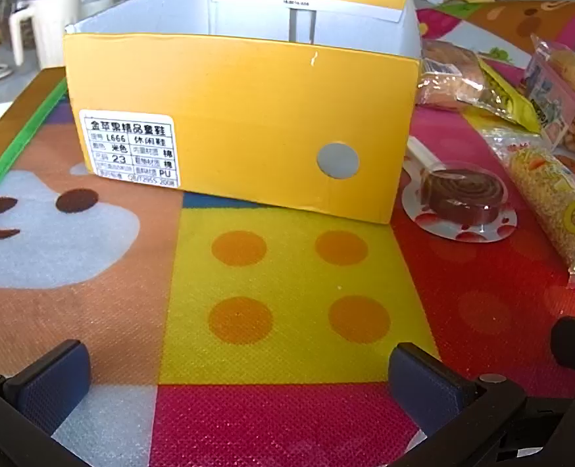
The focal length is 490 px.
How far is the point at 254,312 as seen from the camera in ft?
0.569

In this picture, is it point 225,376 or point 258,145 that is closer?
point 225,376

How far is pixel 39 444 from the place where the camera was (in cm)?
6.6

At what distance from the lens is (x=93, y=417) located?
132mm

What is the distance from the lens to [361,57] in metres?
0.173

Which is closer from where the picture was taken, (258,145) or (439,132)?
(258,145)

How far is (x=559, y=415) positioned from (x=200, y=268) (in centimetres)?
14.1

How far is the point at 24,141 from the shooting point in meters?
0.268

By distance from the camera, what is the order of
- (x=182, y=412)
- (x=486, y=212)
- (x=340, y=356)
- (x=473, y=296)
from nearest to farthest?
1. (x=182, y=412)
2. (x=340, y=356)
3. (x=473, y=296)
4. (x=486, y=212)

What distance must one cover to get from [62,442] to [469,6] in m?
0.765

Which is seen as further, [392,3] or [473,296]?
[392,3]

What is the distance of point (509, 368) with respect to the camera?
0.520 feet

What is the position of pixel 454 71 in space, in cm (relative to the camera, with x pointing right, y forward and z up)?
(11.5, 30.8, 10.9)

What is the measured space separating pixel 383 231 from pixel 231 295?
0.077 meters

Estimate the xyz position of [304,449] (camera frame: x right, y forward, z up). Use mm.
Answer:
(6, 131, -61)

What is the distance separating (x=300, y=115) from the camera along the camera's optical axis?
0.633ft

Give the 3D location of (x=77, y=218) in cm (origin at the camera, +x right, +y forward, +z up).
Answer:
(-9.5, 21.0, 0.7)

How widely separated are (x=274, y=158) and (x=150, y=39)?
0.072 metres

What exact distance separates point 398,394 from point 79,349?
0.089 m

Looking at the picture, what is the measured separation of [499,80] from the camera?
348 mm

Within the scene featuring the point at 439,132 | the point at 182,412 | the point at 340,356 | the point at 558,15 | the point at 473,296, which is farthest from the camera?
the point at 558,15

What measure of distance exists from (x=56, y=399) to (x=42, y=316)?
0.209 ft

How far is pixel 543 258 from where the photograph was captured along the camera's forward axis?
0.685ft
